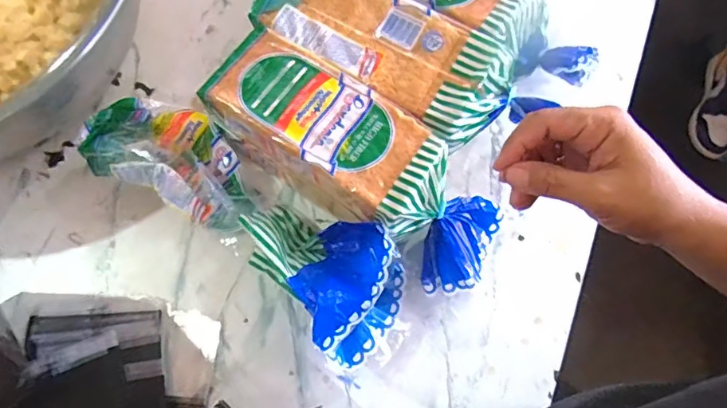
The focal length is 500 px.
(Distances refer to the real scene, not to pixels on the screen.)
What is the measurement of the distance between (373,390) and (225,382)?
15.5 cm

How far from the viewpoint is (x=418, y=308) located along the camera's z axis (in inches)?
21.76

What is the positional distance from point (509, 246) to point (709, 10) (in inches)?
41.73

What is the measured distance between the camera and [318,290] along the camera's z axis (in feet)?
1.628

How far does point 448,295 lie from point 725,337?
275 millimetres

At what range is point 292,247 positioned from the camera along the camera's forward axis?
54.6 centimetres

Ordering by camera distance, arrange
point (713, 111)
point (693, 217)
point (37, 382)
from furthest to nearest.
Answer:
point (713, 111)
point (37, 382)
point (693, 217)

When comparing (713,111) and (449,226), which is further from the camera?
(713,111)

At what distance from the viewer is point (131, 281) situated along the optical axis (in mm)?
565

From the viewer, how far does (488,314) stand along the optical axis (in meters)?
0.555

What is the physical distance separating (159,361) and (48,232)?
8.41 inches

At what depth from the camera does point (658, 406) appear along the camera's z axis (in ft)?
0.812

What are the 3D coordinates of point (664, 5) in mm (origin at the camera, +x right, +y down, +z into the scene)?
(787, -518, 1321)

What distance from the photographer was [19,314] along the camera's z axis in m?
0.545

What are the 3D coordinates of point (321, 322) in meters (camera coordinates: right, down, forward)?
(-0.040, 0.113, 0.482)

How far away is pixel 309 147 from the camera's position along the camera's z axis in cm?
51.1

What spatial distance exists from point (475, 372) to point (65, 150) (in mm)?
551

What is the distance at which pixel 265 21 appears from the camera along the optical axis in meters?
0.566

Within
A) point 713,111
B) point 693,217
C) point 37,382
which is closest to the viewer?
point 693,217

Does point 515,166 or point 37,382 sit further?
point 37,382

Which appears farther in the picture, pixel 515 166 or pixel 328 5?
pixel 328 5

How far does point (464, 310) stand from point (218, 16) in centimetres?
51.2

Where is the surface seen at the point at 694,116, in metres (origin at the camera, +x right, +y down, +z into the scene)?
(0.765, -0.202, 1.166)
